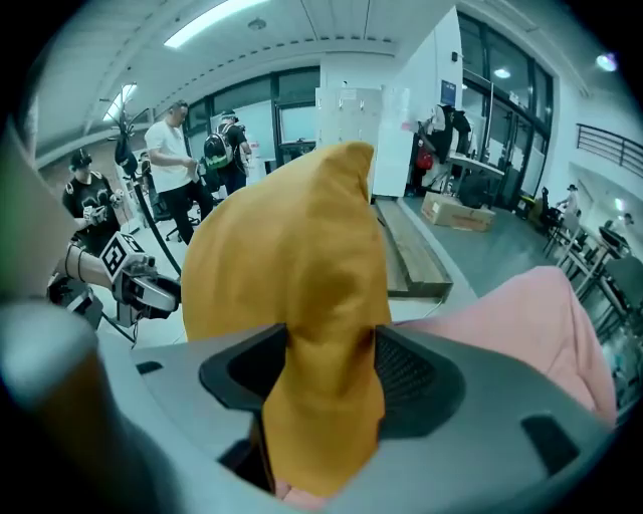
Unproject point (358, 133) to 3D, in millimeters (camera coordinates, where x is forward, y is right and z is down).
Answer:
(1791, 446, -1723)

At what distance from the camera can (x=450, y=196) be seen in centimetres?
149.9

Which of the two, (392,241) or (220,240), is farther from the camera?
(392,241)

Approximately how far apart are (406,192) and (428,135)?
99.7cm

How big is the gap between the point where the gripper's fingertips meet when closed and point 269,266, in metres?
0.059

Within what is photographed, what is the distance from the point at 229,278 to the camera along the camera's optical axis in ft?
0.422

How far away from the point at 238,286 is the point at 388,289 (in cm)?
105.7

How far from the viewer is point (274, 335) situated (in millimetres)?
77

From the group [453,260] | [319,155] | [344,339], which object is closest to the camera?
[344,339]

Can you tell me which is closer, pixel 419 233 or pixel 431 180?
pixel 419 233

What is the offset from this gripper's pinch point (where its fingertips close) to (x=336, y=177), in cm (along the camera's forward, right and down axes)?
(0.0, 1.4, -11.1)

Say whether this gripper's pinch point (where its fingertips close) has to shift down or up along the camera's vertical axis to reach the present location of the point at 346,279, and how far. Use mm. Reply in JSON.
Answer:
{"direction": "up", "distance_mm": 37}

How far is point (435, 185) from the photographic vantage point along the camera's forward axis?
2205 millimetres

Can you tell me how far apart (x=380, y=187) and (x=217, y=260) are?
2521 mm

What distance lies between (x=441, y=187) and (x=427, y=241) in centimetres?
163.0

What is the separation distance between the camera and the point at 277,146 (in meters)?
2.607

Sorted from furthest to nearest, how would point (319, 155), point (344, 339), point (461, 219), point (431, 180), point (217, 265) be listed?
point (431, 180), point (461, 219), point (217, 265), point (319, 155), point (344, 339)

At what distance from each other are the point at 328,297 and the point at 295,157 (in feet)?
11.090

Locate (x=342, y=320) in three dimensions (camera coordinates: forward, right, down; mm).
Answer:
(90, 10, 42)

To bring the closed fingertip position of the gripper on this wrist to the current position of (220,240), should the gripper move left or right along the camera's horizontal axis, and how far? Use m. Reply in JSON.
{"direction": "left", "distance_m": 0.092}

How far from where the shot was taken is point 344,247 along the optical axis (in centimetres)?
9.8

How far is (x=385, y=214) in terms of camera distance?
1.830 metres

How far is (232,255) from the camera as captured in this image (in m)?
0.128

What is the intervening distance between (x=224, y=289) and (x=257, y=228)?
71mm

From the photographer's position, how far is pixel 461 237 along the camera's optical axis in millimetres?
1215

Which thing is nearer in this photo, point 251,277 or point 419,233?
point 251,277

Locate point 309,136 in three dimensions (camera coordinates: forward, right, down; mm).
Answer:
(2490, -324, -2293)
